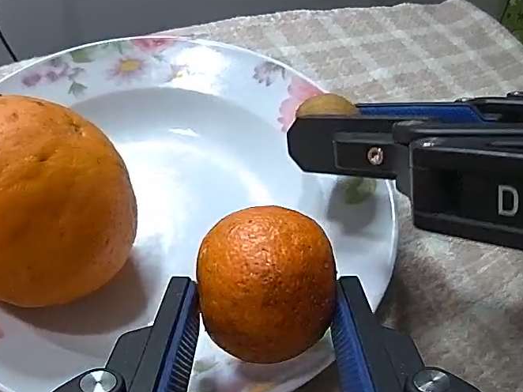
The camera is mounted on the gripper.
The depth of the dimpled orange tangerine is 10 cm.
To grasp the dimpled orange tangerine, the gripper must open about 3 cm.
